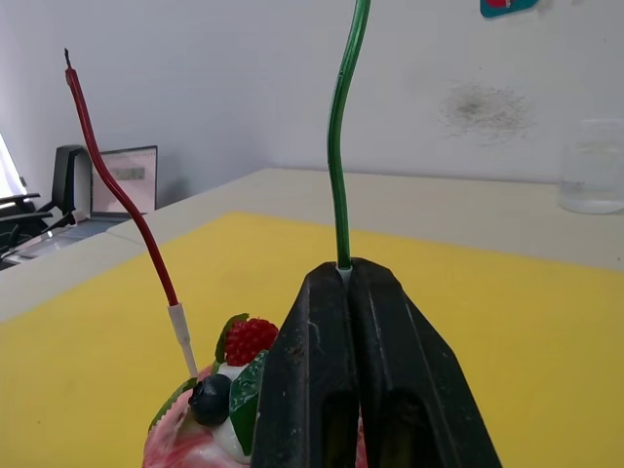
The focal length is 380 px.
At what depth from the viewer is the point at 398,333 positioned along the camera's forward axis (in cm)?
6.6

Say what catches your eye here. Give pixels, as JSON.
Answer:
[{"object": "green candle", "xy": [334, 147]}]

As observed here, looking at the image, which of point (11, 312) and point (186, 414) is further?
point (11, 312)

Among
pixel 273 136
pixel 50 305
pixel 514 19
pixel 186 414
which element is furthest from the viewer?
pixel 273 136

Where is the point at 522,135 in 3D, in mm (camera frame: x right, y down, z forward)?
(301, -140, 544)

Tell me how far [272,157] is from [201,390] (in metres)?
0.79

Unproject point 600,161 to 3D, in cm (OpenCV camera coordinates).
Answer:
(33.0, -8.2, 43.2)

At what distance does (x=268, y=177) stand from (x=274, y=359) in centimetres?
75.5

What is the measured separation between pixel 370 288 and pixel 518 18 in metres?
0.57

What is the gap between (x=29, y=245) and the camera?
43.73 inches

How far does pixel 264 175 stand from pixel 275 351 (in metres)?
0.78

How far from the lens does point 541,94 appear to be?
512 mm

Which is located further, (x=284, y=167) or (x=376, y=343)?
(x=284, y=167)

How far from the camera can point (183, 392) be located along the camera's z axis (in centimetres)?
12.9

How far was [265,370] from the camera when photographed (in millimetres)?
64

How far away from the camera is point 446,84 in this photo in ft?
1.93

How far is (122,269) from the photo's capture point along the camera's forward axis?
16.50 inches

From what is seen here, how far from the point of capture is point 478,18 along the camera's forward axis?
527mm
